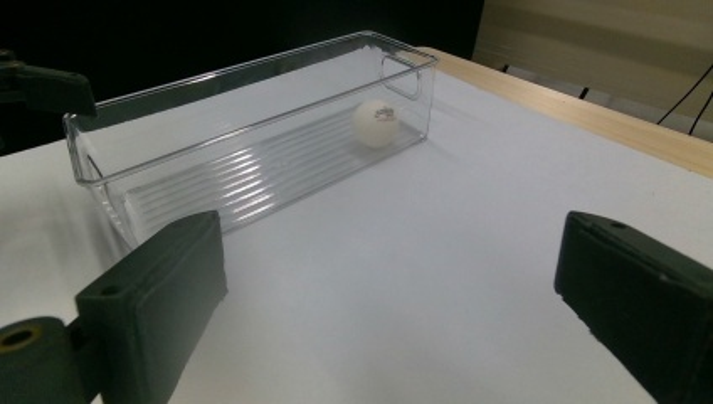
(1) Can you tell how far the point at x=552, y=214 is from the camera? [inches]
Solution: 10.0 in
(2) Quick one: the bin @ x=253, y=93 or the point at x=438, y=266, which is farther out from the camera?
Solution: The bin @ x=253, y=93
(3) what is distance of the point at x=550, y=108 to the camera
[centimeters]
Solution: 40.9 cm
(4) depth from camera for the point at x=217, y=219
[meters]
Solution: 0.078 m
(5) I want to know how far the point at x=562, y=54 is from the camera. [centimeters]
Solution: 136.3 cm
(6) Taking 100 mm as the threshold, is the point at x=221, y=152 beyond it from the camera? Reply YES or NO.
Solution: YES
